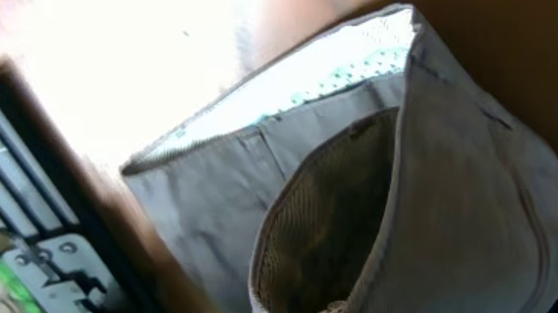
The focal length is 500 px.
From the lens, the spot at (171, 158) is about 0.310 metres away.
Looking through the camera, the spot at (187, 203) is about 0.315 metres away.
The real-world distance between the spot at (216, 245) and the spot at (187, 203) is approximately 0.033 metres.
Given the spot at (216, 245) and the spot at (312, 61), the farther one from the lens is the spot at (216, 245).
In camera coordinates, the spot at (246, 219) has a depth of 0.306 metres.
